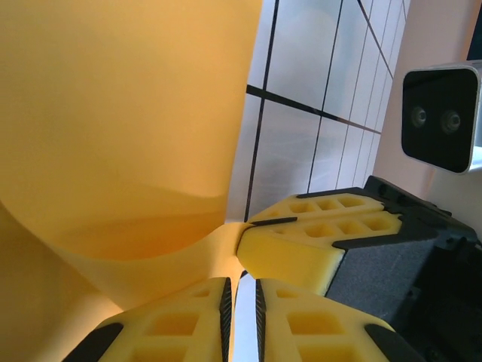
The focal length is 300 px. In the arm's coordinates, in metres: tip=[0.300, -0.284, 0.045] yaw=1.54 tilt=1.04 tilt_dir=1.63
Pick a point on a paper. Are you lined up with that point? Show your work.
Paper: pixel (128, 114)
Spot straight below the gripper: (200, 273)
Offset right in the picture ~ -0.007 m
Offset up in the picture ~ 0.053 m
Picture right, in the arm's axes = (cos(yaw), sin(yaw)) = (cos(1.54), sin(1.54)) = (0.031, 1.000)
Picture up, in the arm's axes = (-sin(yaw), cos(yaw)) = (-1.000, 0.031)
Move = offset right * picture right + offset up * picture up = -0.007 * (0.031, 1.000) + 0.053 * (-1.000, 0.031) = (-0.053, -0.005) m
New position = tip + move = (0.300, -0.284) + (-0.053, -0.005) = (0.247, -0.289) m
Length of the move = sqrt((-0.053)**2 + (-0.005)**2) = 0.053 m
Lined up (within 0.02 m)? 0.053 >= 0.02, so no
